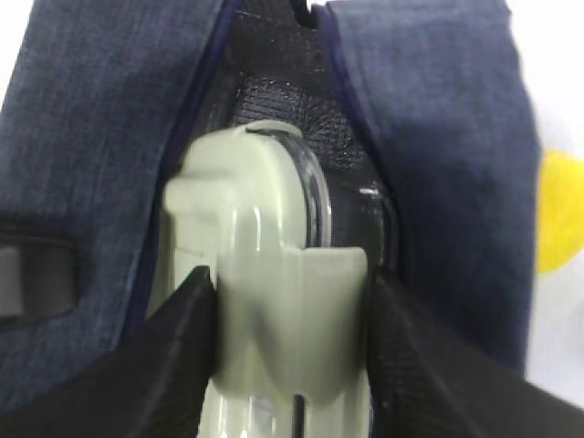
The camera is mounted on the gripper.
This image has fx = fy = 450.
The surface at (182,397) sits 84 mm from the camera.
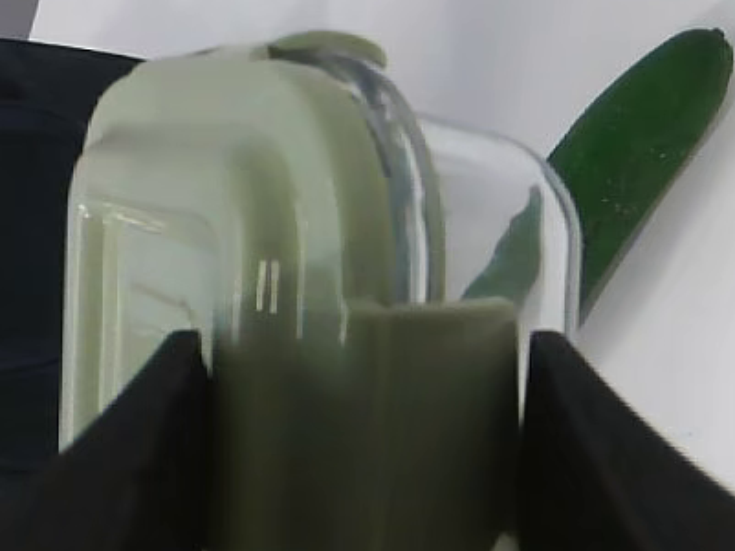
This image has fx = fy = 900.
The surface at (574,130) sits 339 mm from the camera.
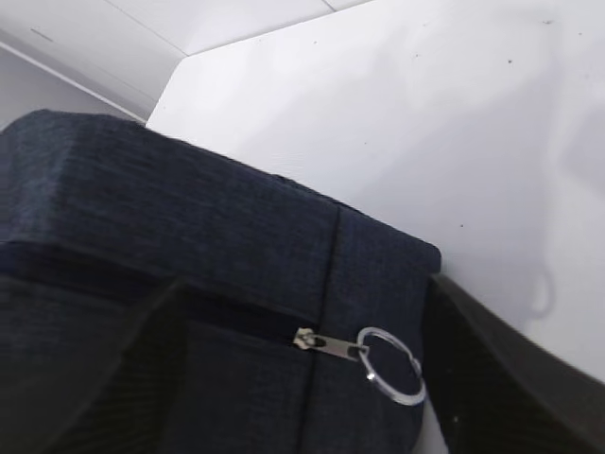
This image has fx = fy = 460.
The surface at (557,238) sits 202 mm from the camera.
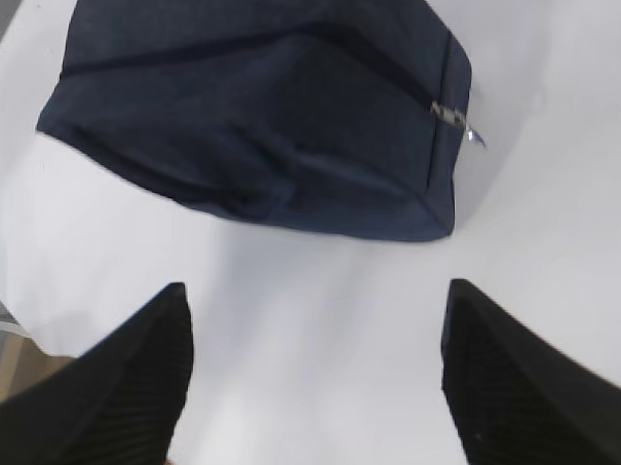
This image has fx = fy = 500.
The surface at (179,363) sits 112 mm from the camera.
